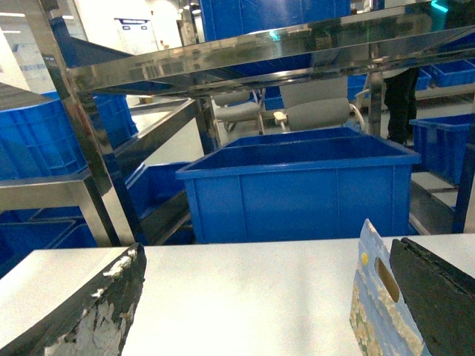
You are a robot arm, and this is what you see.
<question>how far left right up down to get on the bag at x=375, y=304
No need to be exact. Write numbers in words.</question>
<answer>Twelve centimetres to the right; eighteen centimetres down.</answer>
<question>What forward advance puts the fingertips level with the bag at x=375, y=304? No need to be exact. Write numbers in words.</question>
<answer>Twelve centimetres.</answer>
